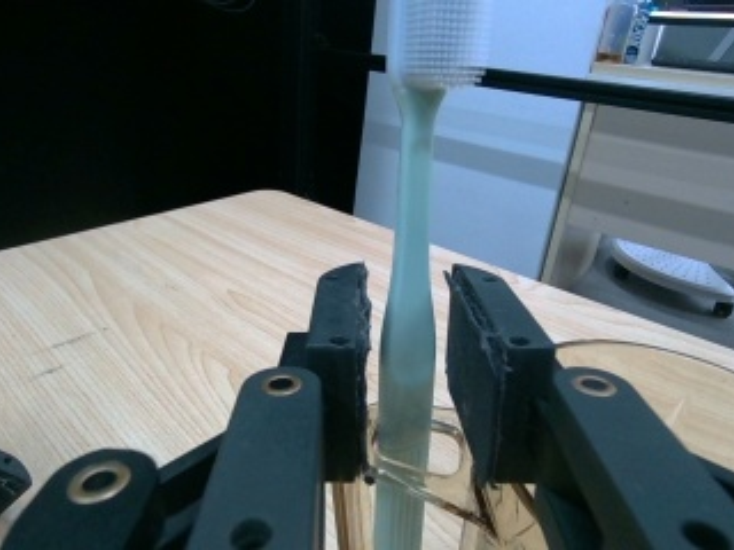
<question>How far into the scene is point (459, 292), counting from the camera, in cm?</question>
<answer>The camera is 9.5cm from point (459, 292).</answer>
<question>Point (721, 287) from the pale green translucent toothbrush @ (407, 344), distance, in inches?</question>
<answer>Roughly 78.6in.</answer>
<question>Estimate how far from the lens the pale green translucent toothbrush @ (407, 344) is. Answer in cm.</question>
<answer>Its depth is about 9.5cm.</answer>
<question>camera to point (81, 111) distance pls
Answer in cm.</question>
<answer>Its depth is about 118.5cm.</answer>
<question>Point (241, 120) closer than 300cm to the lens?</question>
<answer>Yes.</answer>
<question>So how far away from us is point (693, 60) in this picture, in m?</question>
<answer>Looks like 1.524m.</answer>
